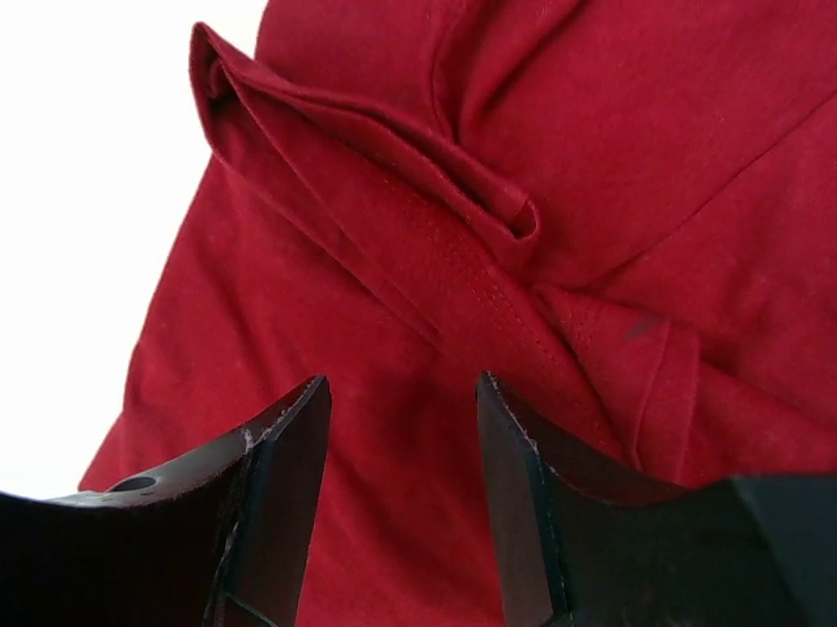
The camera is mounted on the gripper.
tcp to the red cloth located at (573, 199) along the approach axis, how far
around 1.5 inches
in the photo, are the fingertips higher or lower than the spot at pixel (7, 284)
lower
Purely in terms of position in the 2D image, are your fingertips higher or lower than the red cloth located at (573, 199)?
lower
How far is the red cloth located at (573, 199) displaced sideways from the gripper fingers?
right 1.9 inches
